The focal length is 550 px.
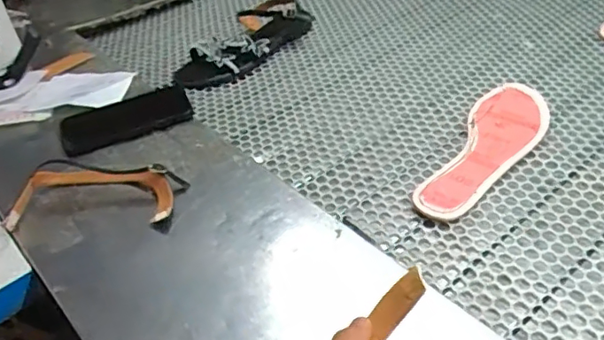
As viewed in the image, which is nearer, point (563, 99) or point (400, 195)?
point (400, 195)

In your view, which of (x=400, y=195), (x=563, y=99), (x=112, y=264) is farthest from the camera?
(x=563, y=99)

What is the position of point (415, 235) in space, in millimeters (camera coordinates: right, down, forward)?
(113, 65, 543)

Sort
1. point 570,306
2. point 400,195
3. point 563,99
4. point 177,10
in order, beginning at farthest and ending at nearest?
point 177,10 > point 563,99 > point 400,195 > point 570,306

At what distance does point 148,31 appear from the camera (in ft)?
3.251

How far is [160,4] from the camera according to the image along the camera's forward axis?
101.5 centimetres

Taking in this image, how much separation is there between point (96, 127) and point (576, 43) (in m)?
0.677

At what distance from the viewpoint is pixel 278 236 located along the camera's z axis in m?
0.524

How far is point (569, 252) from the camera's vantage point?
51.2 centimetres

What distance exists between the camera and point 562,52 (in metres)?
0.777

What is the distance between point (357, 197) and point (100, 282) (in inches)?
10.58

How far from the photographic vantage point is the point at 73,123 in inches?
27.45

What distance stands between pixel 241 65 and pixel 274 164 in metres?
0.232

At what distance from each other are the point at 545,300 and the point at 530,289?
1.6 cm

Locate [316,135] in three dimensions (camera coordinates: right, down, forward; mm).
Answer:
(18, -43, 688)

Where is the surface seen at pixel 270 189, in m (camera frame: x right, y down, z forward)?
(-0.033, 0.021, 0.571)

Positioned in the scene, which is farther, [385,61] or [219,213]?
[385,61]

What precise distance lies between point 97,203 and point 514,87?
20.28 inches

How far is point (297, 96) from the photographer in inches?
30.33

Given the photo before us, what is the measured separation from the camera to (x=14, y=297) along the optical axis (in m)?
0.518

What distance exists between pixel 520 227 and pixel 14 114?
61.7 cm

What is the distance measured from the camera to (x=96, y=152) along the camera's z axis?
646 mm

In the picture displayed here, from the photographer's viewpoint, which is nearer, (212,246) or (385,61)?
(212,246)
